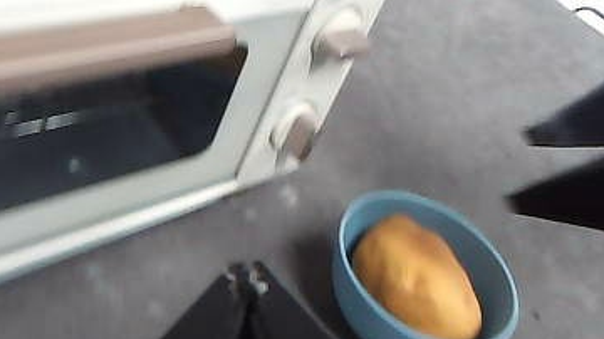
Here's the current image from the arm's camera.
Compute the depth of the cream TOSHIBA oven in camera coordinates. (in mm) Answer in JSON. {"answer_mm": 304}
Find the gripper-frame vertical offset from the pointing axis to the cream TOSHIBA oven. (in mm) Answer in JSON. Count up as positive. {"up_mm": 7}
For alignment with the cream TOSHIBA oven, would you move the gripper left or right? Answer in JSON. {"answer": "left"}
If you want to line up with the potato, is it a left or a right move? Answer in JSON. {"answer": "right"}
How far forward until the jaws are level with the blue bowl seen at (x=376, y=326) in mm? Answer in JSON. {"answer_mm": 285}
